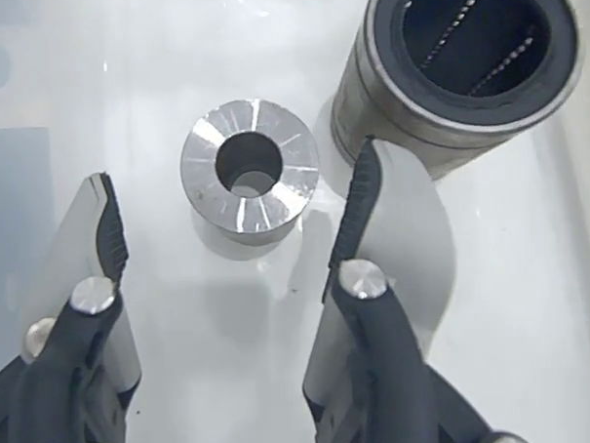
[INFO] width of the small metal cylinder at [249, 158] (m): 0.04
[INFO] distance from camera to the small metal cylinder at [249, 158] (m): 0.14
